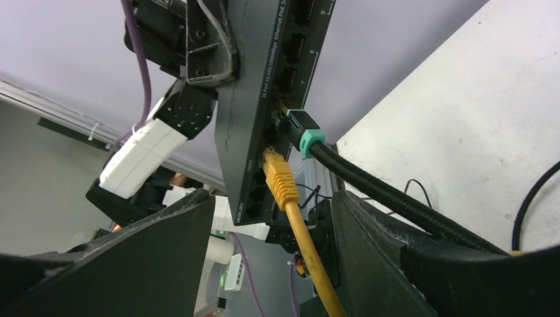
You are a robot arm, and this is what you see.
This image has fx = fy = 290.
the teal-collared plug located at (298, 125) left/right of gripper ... right
